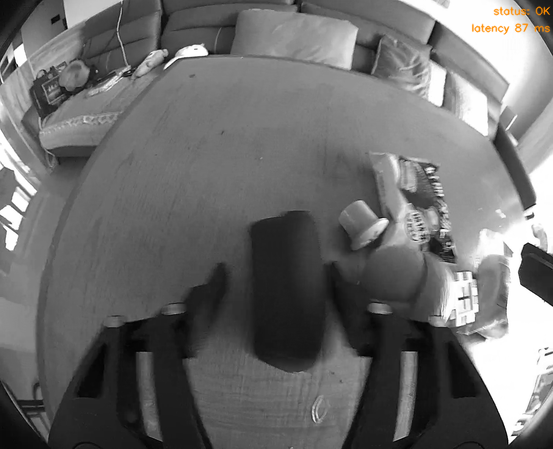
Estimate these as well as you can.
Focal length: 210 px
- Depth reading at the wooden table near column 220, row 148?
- 0.180 meters
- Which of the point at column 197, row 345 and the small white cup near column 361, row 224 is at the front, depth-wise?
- the point at column 197, row 345
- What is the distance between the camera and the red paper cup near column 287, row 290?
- 0.082 meters
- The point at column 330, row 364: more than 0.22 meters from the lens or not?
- no
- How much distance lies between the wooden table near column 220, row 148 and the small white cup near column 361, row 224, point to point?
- 0.134 meters
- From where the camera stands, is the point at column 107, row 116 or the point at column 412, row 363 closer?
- the point at column 412, row 363
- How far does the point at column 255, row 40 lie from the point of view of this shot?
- 0.663 meters
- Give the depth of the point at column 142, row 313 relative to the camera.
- 0.113 meters
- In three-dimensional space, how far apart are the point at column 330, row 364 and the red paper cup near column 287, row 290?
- 0.077 meters
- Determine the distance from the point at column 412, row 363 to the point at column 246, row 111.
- 0.281 meters
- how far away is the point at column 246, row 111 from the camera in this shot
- 0.208 meters
